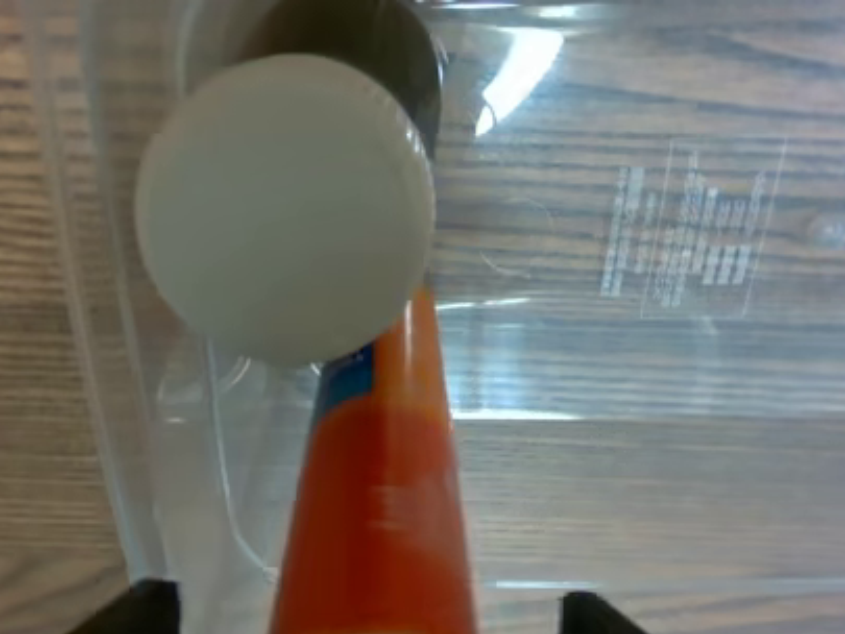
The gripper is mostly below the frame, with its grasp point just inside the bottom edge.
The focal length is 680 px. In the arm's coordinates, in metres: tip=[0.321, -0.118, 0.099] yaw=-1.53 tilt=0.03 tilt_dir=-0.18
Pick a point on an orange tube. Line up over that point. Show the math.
Orange tube: pixel (380, 501)
Where the gripper would land: (360, 337)
Offset right in the image ≈ 0.003 m
Offset up in the image ≈ 0.017 m (measured parallel to the ground, though from here the point appears below the landing spot)
Image right, in the arm's axes = (cos(yaw), sin(yaw)) = (cos(-1.53), sin(-1.53)) = (0.041, -0.999)
Image up, in the arm's axes = (-sin(yaw), cos(yaw)) = (0.999, 0.041)
Move = offset right × image right + offset up × image up = 0.003 × (0.041, -0.999) + 0.017 × (0.999, 0.041) = (0.017, -0.002) m
New position = tip + move = (0.321, -0.118) + (0.017, -0.002) = (0.338, -0.120) m
Length of the move = √(0.017² + (-0.002)²) = 0.017 m
Lined up before moving (within 0.02 m)? 0.017 < 0.02, so yes
